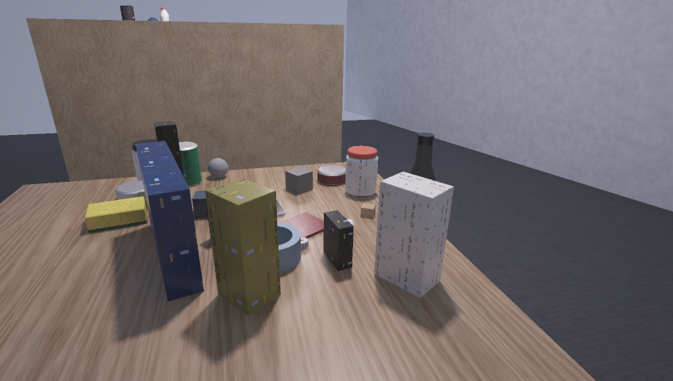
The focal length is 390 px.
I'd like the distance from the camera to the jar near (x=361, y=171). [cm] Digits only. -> 98.0
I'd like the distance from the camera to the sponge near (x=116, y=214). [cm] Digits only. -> 82.5
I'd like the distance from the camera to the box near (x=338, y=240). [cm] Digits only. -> 67.8
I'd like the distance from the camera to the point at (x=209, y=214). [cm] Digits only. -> 57.7
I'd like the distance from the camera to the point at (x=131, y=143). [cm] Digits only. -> 138.2
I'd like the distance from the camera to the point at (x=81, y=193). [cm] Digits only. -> 100.7
